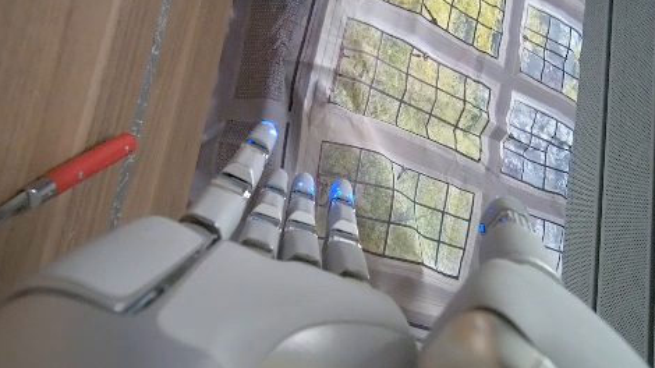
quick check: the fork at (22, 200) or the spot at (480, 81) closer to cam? The fork at (22, 200).
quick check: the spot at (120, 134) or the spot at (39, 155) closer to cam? The spot at (39, 155).
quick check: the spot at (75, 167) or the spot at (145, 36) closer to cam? The spot at (75, 167).
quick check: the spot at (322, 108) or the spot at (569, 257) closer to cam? The spot at (322, 108).
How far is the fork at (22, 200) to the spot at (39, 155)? 2.8 centimeters.
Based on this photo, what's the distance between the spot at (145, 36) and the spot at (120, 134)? 9.4 centimeters.
